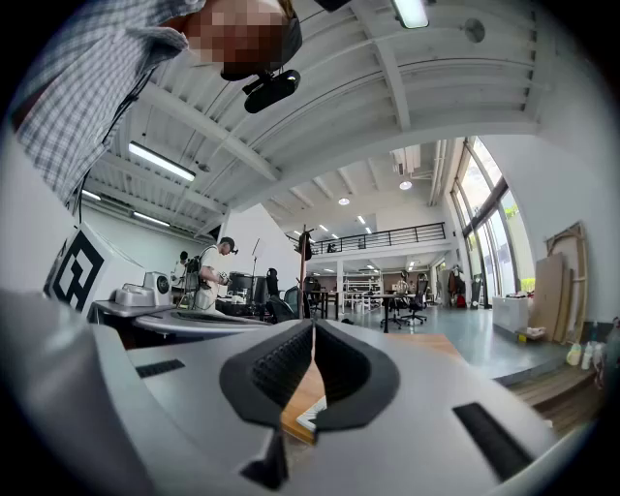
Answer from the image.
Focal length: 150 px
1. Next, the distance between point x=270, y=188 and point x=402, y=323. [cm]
About 369.2 centimeters, straight-line.
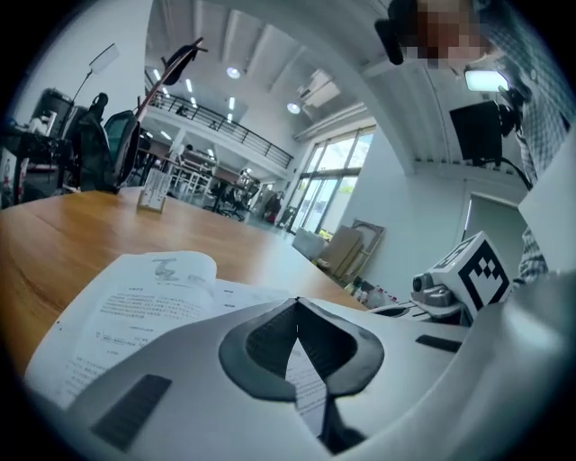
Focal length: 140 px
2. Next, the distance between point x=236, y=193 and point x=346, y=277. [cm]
About 278.3 centimeters, straight-line.
